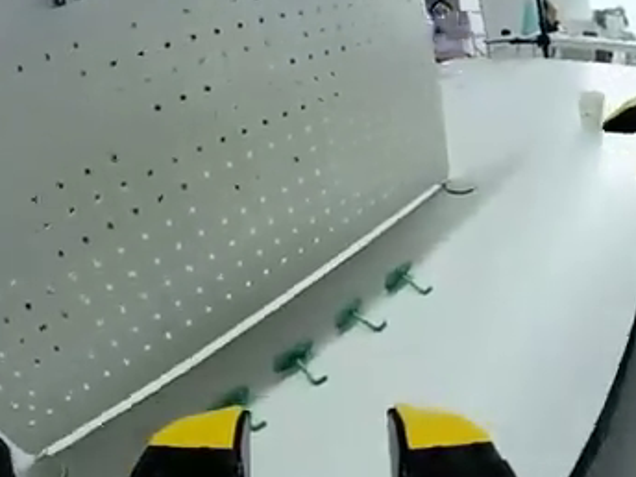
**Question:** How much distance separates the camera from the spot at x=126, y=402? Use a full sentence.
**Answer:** The spot at x=126, y=402 is at a depth of 0.347 meters.

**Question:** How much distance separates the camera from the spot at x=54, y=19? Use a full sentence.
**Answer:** The spot at x=54, y=19 is at a depth of 0.219 meters.

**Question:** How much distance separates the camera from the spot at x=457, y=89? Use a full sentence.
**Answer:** The spot at x=457, y=89 is at a depth of 1.233 meters.

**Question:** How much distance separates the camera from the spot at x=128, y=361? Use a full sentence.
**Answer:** The spot at x=128, y=361 is at a depth of 0.342 meters.

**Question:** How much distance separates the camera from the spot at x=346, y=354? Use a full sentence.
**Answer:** The spot at x=346, y=354 is at a depth of 0.365 meters.

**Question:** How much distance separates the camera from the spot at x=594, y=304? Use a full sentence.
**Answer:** The spot at x=594, y=304 is at a depth of 0.323 meters.

